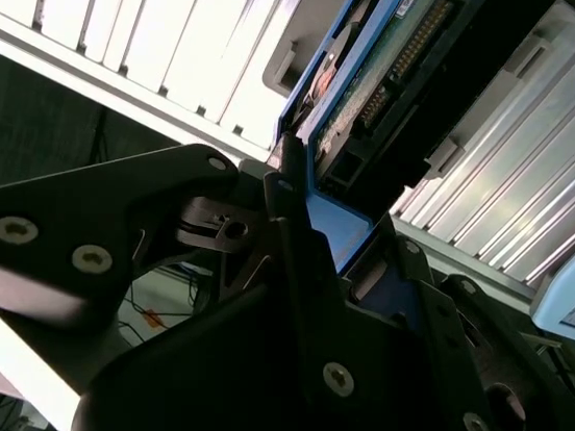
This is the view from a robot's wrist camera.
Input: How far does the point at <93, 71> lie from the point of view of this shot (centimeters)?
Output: 38.9 cm.
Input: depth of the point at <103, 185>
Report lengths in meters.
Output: 0.085 m.
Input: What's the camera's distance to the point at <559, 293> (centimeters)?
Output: 46.0 cm.
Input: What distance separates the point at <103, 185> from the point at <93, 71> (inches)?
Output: 14.2 in.
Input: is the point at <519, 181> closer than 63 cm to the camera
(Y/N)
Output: Y.
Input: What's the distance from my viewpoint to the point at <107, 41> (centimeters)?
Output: 37.2 cm.
